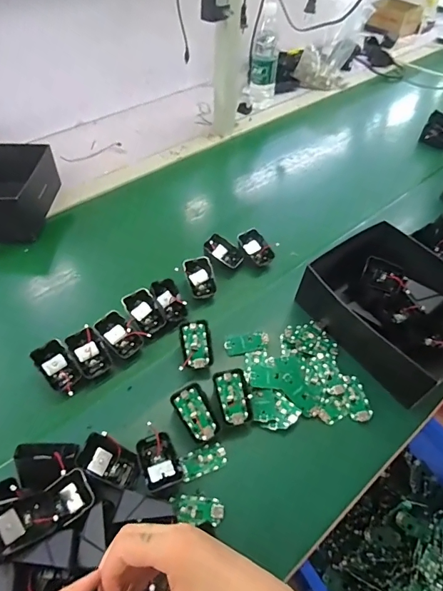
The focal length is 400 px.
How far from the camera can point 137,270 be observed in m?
1.009

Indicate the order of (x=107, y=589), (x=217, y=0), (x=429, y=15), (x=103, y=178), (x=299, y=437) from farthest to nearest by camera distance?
(x=429, y=15), (x=103, y=178), (x=217, y=0), (x=299, y=437), (x=107, y=589)

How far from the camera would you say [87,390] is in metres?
0.541

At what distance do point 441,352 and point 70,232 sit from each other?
0.728 m

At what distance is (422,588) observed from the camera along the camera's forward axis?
65.8 centimetres

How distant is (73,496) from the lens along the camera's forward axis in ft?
1.441

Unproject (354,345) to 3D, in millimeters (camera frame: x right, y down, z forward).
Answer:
(208, 80, 629)

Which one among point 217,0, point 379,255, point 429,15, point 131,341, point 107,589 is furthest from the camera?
point 429,15

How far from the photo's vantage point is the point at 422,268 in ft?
2.115

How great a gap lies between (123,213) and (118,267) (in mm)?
132

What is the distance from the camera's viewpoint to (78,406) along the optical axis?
0.524 metres

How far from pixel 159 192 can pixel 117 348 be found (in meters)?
0.503

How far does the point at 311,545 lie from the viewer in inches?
17.58

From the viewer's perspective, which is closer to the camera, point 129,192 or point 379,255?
point 379,255

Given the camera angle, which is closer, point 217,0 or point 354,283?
point 354,283

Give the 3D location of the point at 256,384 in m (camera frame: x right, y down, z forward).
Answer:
(0.047, 0.123, 0.548)

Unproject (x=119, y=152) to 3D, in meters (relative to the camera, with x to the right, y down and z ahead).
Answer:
(-0.244, -0.338, 0.950)

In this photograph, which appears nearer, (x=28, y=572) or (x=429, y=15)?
(x=28, y=572)

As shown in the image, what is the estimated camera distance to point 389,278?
65.5 cm

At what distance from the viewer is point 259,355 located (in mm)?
583

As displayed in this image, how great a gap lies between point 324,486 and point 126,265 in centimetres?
68.5

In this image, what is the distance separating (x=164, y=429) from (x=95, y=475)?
3.99 inches

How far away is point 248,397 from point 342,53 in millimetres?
1119
